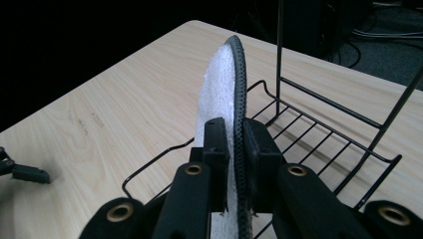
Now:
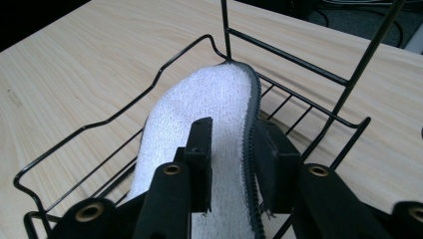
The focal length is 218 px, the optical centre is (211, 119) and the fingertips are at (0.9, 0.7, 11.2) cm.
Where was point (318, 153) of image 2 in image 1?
[356, 182]
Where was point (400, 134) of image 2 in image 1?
out of view
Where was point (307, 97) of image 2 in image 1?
[346, 134]
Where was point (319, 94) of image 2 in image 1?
[357, 131]
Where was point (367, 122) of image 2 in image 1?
[399, 158]
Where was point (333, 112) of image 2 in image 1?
[369, 148]
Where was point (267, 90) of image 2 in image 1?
[311, 126]
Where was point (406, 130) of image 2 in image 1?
out of view
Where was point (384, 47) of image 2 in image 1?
[418, 92]
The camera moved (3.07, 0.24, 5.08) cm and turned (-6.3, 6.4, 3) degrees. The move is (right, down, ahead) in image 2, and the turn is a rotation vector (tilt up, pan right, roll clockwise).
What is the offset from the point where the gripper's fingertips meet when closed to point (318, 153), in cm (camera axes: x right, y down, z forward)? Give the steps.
Match in image 1: (356, 182)
Lens distortion: small
Without the rotation = (356, 182) rotated by (6.3, -6.4, -3) degrees = (323, 147)
Parallax in y = 147 - 153 = -6 px, too small to triangulate
Estimated depth ≈ 17.4 cm
Right of the camera ≈ 8.7 cm
Down from the camera ≈ 2.8 cm
From the fingertips = (right, down, depth) - fingertips = (8.7, 2.8, 17.4) - (0.9, 0.7, 11.2) = (7.8, 2.1, 6.2) cm
Between the fingers? no
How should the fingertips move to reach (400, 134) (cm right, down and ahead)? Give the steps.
Match in image 1: out of view, so can't triangulate
Estimated depth ≈ 17.0 cm
Right of the camera ≈ 15.0 cm
Down from the camera ≈ 1.2 cm
From the fingertips = (right, down, depth) - fingertips = (15.0, 1.2, 17.0) - (0.9, 0.7, 11.2) = (14.1, 0.5, 5.8) cm
Between the fingers? no
